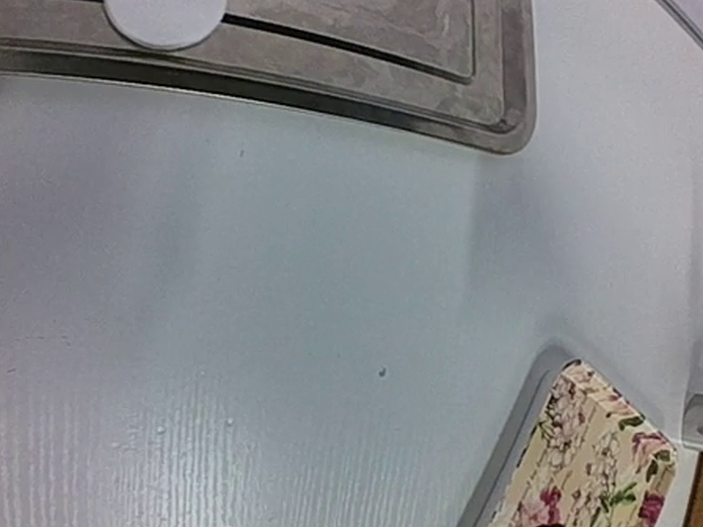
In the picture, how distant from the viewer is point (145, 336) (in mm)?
207

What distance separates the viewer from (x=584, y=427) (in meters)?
0.335

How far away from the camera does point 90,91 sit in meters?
0.198

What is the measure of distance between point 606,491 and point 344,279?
0.275 m

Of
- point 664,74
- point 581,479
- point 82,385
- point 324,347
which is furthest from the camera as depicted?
point 664,74

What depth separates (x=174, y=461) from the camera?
8.27 inches

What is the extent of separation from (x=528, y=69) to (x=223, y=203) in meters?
0.206

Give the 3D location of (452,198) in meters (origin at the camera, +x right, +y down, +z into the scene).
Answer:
(0.055, -0.036, 0.286)

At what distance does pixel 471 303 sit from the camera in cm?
29.0

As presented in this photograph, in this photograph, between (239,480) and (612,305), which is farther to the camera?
(612,305)

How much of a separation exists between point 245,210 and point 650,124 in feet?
1.171

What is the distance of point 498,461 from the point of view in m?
0.299

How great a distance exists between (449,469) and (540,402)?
0.070 metres

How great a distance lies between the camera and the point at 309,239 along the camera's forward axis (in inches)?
9.63

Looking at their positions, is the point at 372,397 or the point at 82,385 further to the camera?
the point at 372,397

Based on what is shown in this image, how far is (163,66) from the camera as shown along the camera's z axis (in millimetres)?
210

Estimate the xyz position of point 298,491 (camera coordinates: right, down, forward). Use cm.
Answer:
(-2.6, 10.7, 23.7)

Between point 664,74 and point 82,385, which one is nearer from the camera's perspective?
point 82,385

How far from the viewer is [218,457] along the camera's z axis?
0.720 ft

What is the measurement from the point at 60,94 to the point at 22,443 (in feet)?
0.462

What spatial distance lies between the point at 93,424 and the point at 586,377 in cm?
29.0

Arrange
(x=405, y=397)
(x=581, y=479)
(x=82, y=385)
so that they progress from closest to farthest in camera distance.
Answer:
(x=82, y=385), (x=405, y=397), (x=581, y=479)

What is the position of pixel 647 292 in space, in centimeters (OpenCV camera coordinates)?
(23.7, 2.2, 38.3)
